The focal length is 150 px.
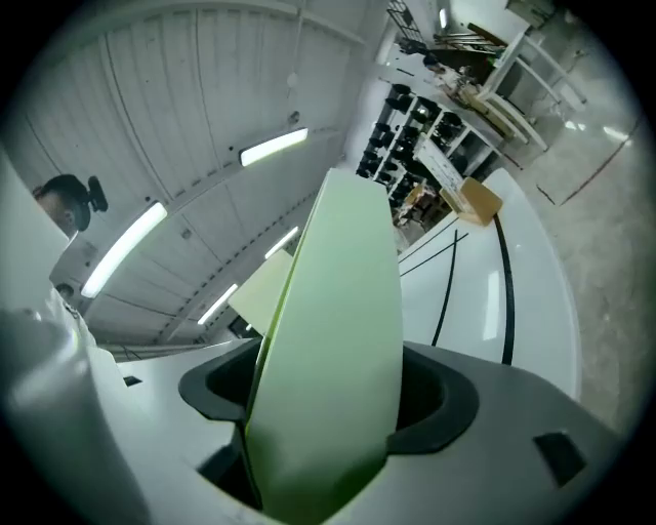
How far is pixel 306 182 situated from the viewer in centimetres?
363.9

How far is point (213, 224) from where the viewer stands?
2112 millimetres

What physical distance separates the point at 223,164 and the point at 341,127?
2723 millimetres

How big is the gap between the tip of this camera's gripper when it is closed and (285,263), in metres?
0.40

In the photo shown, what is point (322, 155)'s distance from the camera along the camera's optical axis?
331.6cm

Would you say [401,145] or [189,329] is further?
[189,329]

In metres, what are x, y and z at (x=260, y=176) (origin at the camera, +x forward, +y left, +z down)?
(2.320, 1.086, -1.474)

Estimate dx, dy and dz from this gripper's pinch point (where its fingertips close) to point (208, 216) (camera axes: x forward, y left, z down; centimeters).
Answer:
(184.1, 173.0, -75.4)

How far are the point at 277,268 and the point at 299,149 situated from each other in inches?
121.23

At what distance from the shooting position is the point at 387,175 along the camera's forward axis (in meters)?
2.48

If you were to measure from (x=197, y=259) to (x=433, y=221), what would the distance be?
4223 mm

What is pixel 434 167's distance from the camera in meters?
0.19

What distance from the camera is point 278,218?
3707 millimetres

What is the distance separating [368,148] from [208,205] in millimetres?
2794

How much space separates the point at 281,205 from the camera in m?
3.45

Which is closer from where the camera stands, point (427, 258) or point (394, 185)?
point (427, 258)

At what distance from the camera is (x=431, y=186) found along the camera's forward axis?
1.83 m

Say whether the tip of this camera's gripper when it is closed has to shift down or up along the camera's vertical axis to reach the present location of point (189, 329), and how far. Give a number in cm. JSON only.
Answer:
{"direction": "down", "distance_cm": 162.5}

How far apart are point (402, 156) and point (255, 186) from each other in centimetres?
249.7

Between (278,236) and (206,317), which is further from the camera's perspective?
(278,236)

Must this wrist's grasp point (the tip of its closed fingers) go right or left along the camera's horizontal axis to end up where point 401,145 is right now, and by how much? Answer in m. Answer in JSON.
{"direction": "right", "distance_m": 1.231}

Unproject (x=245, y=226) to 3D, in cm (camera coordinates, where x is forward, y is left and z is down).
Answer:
(285.1, 158.4, -75.2)

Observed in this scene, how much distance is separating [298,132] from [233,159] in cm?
98.7

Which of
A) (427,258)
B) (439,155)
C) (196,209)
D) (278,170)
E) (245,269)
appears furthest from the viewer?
(245,269)

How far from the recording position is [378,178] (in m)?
2.64

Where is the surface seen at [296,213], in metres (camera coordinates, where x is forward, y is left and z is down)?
(4.279, 0.809, -1.431)

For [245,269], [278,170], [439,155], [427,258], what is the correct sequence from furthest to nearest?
[245,269], [278,170], [427,258], [439,155]
